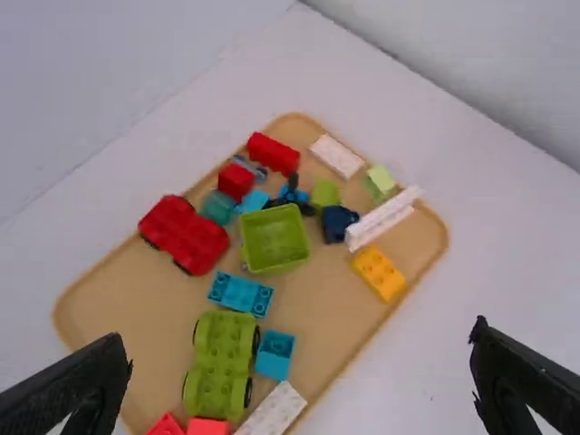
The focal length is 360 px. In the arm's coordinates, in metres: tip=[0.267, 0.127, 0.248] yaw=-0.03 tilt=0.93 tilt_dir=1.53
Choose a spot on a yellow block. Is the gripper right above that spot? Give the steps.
Yellow block: at (380, 275)
Going straight down, the gripper lands at: (293, 386)
Gap right in the image ≈ 0.091 m
Gap up in the image ≈ 0.106 m
Image right, in the arm's axes = (cos(yaw), sin(yaw)) = (cos(-0.03), sin(-0.03)) = (1.000, -0.030)
Image up, in the arm's axes = (-sin(yaw), cos(yaw)) = (0.030, 1.000)
Move = gap right × image right + gap up × image up = 0.091 × (1.000, -0.030) + 0.106 × (0.030, 1.000) = (0.094, 0.103) m
New position = tip + move = (0.267, 0.127) + (0.094, 0.103) = (0.361, 0.230) m
Length of the move = √(0.094² + 0.103²) = 0.139 m
Lined up (within 0.02 m)? 0.139 ≥ 0.02, so no
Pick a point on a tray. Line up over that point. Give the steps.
Tray: at (317, 317)
Going straight down, the gripper lands at: (293, 386)
Gap right in the image ≈ 0.025 m
Gap up in the image ≈ 0.066 m
Image right, in the arm's axes = (cos(yaw), sin(yaw)) = (cos(-0.03), sin(-0.03)) = (1.000, -0.030)
Image up, in the arm's axes = (-sin(yaw), cos(yaw)) = (0.030, 1.000)
Move = gap right × image right + gap up × image up = 0.025 × (1.000, -0.030) + 0.066 × (0.030, 1.000) = (0.027, 0.065) m
New position = tip + move = (0.267, 0.127) + (0.027, 0.065) = (0.294, 0.192) m
Length of the move = √(0.027² + 0.065²) = 0.070 m
Lined up before the move (within 0.02 m)? 0.070 ≥ 0.02, so no
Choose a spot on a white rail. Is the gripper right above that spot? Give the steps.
White rail: at (385, 218)
Going straight down, the gripper lands at: (293, 386)
Gap right in the image ≈ 0.098 m
Gap up in the image ≈ 0.161 m
Image right, in the arm's axes = (cos(yaw), sin(yaw)) = (cos(-0.03), sin(-0.03)) = (1.000, -0.030)
Image up, in the arm's axes = (-sin(yaw), cos(yaw)) = (0.030, 1.000)
Move = gap right × image right + gap up × image up = 0.098 × (1.000, -0.030) + 0.161 × (0.030, 1.000) = (0.103, 0.158) m
New position = tip + move = (0.267, 0.127) + (0.103, 0.158) = (0.370, 0.285) m
Length of the move = √(0.103² + 0.158²) = 0.189 m
Lined up (within 0.02 m)? 0.189 ≥ 0.02, so no
